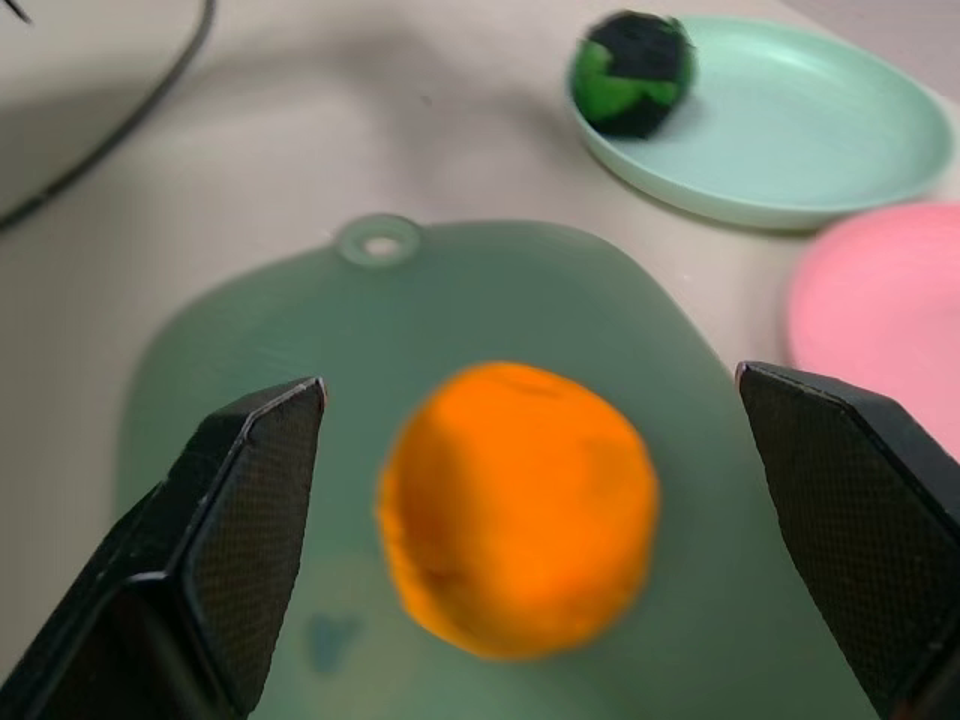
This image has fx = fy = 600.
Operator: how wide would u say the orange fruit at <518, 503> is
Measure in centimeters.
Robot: 7.1 centimeters
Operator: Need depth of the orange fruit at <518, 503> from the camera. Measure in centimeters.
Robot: 13.0 centimeters
